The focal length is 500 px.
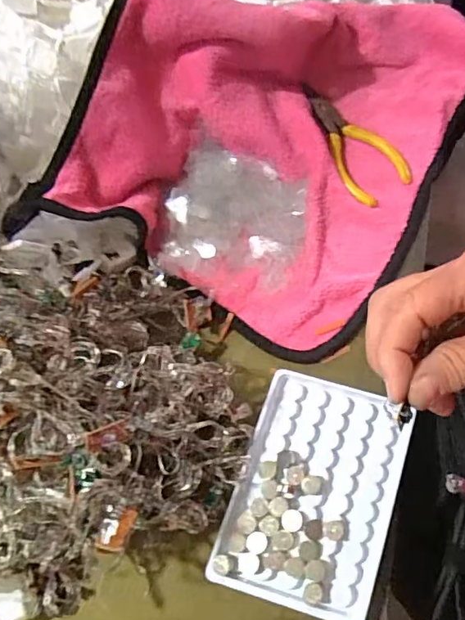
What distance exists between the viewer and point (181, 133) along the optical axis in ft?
1.267

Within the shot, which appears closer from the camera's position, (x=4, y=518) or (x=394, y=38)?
(x=4, y=518)

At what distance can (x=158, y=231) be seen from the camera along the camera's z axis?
399 millimetres

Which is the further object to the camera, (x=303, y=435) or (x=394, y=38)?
(x=394, y=38)

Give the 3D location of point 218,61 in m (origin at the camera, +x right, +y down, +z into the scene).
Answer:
(-0.002, -0.177, 0.379)

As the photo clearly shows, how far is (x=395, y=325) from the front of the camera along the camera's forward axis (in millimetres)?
235

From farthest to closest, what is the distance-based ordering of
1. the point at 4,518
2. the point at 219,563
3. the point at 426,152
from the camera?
the point at 426,152, the point at 219,563, the point at 4,518

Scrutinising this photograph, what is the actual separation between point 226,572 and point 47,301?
0.191 m

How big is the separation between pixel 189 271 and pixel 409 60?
0.869 feet

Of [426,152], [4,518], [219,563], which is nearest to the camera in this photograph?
[4,518]

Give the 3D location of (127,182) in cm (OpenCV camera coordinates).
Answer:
(-6.4, -8.7, 38.0)

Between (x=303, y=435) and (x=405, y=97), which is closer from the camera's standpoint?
(x=303, y=435)

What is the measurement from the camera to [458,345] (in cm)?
23.6

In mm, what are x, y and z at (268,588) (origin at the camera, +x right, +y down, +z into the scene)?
(24, 161, 289)

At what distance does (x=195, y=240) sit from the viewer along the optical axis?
0.390m

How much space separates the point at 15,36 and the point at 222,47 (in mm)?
153

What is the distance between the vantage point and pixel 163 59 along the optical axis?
0.385 metres

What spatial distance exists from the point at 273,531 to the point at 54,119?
0.310 m

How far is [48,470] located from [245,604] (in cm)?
13.5

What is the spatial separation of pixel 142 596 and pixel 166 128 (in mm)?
309

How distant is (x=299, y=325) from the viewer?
0.348 meters

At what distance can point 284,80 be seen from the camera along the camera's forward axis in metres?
0.410

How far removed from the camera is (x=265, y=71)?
400 mm
